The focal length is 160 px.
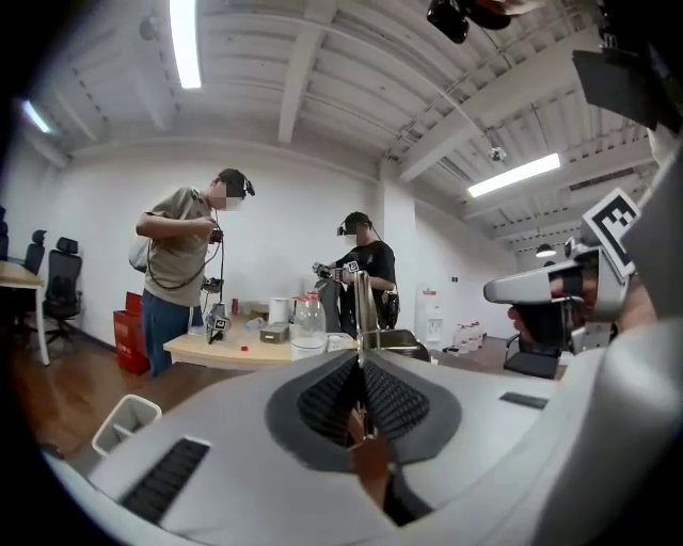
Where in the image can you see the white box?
[126,419]

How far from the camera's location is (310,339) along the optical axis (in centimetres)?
36.9

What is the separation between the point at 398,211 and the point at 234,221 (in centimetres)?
182.6

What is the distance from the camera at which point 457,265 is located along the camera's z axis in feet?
8.45

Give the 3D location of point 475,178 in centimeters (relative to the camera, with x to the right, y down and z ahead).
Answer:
(197.6, -143.3, 194.8)

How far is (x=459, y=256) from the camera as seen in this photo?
8.605 ft

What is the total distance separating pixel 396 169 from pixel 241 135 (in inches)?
76.48

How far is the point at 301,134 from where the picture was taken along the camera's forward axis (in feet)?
5.02

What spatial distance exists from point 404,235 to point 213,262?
6.801ft

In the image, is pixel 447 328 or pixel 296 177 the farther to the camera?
pixel 447 328

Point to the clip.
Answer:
[365, 310]

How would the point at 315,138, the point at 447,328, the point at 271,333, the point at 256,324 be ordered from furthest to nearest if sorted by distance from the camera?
1. the point at 447,328
2. the point at 315,138
3. the point at 256,324
4. the point at 271,333

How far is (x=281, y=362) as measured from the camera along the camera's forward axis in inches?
23.91

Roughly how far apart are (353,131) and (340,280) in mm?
1782

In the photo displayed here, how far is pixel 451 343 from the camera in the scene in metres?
2.39

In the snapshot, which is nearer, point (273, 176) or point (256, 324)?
point (256, 324)

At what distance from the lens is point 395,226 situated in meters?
1.84

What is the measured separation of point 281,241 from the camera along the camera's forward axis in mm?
1508

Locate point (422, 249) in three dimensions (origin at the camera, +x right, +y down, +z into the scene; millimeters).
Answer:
(1066, -299, 2252)
